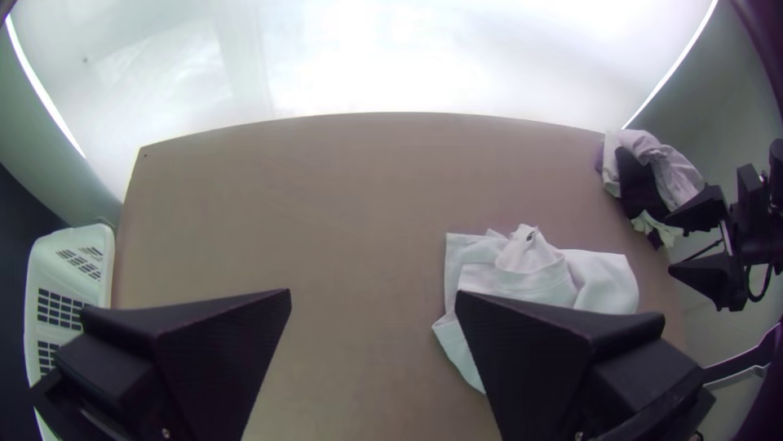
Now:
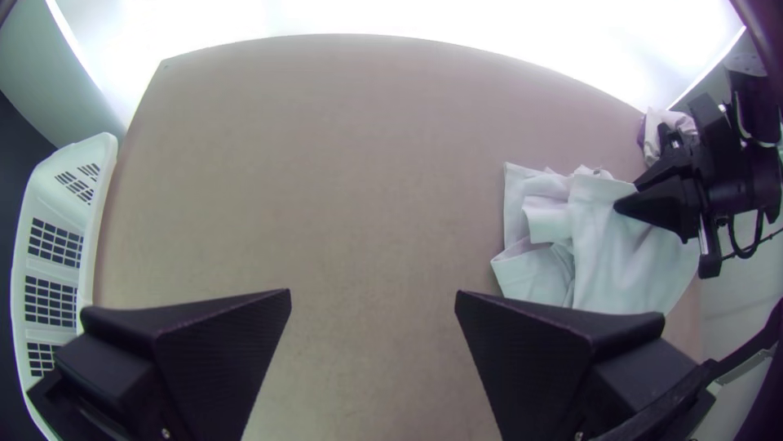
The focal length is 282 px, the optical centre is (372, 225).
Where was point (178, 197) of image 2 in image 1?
[173, 285]
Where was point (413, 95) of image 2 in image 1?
[362, 178]
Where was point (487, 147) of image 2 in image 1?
[430, 219]
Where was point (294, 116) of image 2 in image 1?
[260, 210]
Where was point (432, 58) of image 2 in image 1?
[381, 133]
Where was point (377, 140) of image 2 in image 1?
[331, 228]
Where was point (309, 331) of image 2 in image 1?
[289, 389]
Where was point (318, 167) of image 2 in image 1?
[284, 258]
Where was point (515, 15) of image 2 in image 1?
[465, 64]
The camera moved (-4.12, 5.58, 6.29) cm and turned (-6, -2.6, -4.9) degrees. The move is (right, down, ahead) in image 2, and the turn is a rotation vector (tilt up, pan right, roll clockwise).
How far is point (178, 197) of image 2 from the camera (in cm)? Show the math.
In image 1: (173, 285)
Lens distortion: too large to triangulate
Estimated depth ≈ 25.8 cm
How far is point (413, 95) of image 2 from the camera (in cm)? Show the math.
In image 1: (362, 178)
Lens distortion: too large to triangulate
Estimated depth ≈ 33.1 cm
